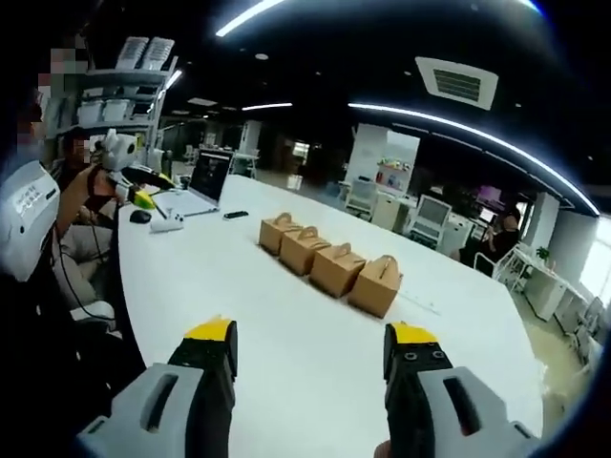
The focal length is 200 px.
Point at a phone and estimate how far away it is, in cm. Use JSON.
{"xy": [234, 215], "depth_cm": 79.2}
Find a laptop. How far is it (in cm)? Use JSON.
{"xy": [198, 199], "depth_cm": 86.4}
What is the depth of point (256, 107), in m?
4.78
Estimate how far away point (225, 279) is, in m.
0.43
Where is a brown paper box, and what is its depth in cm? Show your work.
Pixel: (300, 245)
Edges: (286, 265), (316, 229)
Apparent size = √((316 − 286)² + (265 − 229)²) = 47 px
True size ≈ 12.8 cm
Depth = focal length × true size / apparent size = 200 × 12.8 / 47 = 54.5 cm
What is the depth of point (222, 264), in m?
0.48
